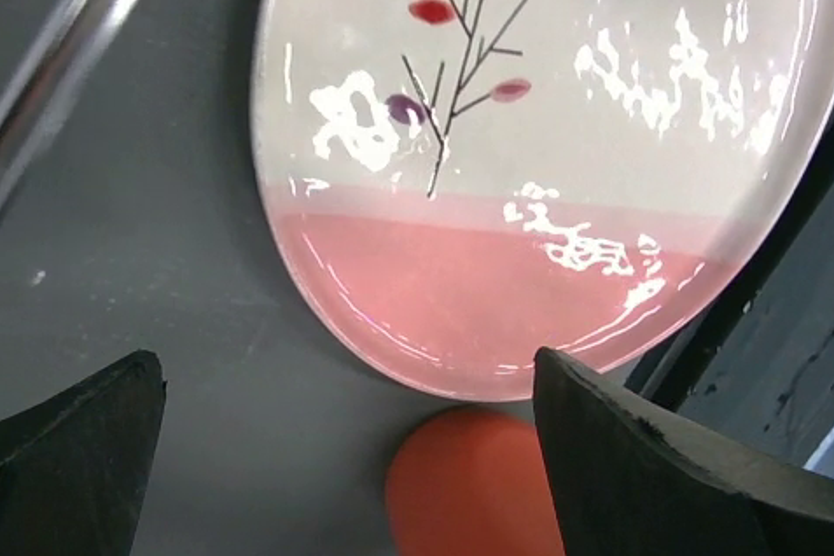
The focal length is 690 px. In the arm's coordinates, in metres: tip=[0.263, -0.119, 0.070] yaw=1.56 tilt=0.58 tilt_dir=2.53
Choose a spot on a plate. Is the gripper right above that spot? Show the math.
Plate: pixel (560, 125)
Going straight down, the gripper lands at: (277, 270)
Error right in the image ≈ 0.091 m
Error up in the image ≈ 0.037 m
Image right, in the arm's axes = (cos(yaw), sin(yaw)) = (cos(1.56), sin(1.56)) = (0.011, 1.000)
Image up, in the arm's axes = (-sin(yaw), cos(yaw)) = (-1.000, 0.011)
Move = error right × image right + error up × image up = 0.091 × (0.011, 1.000) + 0.037 × (-1.000, 0.011) = (-0.036, 0.091) m
Target = tip + move = (0.263, -0.119) + (-0.036, 0.091) = (0.227, -0.028) m
Distance to move = √((-0.036)² + 0.091²) = 0.098 m
Lined up (within 0.02 m)? 0.098 ≥ 0.02, so no
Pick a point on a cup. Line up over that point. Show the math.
Cup: pixel (490, 542)
Going straight down, the gripper lands at: (277, 270)
Error right in the image ≈ 0.045 m
Error up in the image ≈ -0.070 m
Image right, in the arm's axes = (cos(yaw), sin(yaw)) = (cos(1.56), sin(1.56)) = (0.011, 1.000)
Image up, in the arm's axes = (-sin(yaw), cos(yaw)) = (-1.000, 0.011)
Move = error right × image right + error up × image up = 0.045 × (0.011, 1.000) + (-0.070) × (-1.000, 0.011) = (0.070, 0.044) m
Target = tip + move = (0.263, -0.119) + (0.070, 0.044) = (0.333, -0.075) m
Distance to move = √(0.070² + 0.044²) = 0.083 m
Lined up before moving (within 0.02 m)? 0.083 ≥ 0.02, so no
